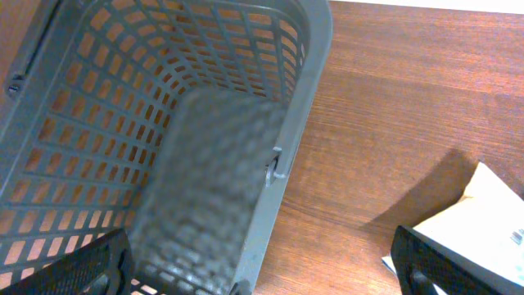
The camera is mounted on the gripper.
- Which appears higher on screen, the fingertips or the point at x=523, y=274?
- The fingertips.
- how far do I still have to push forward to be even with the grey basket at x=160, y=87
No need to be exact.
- ~15 inches.
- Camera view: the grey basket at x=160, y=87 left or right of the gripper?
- Left.
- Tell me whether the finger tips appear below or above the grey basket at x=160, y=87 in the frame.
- Below.
